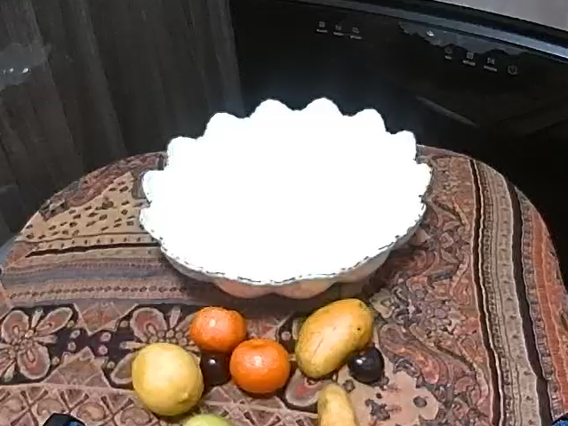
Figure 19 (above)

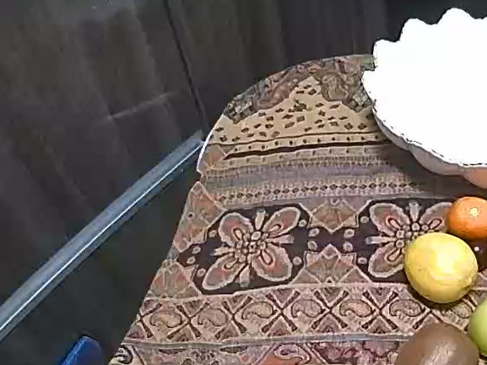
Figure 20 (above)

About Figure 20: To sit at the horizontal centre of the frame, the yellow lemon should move left.
